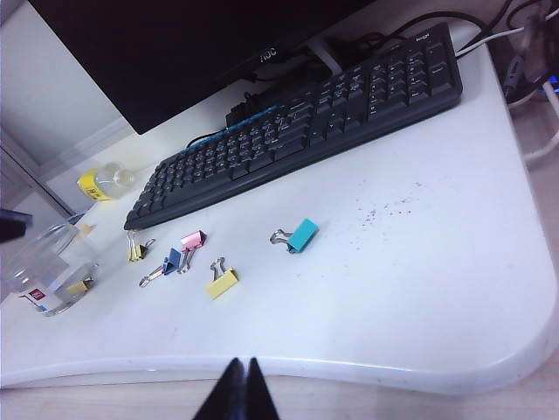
To bring the blue clip at (171, 262) and the gripper together by moving only the gripper, which way should it go in the camera view: left or right?
=> Left
If the camera pans left, will the keyboard at (389, 92) drift toward the middle of the frame?
=> No
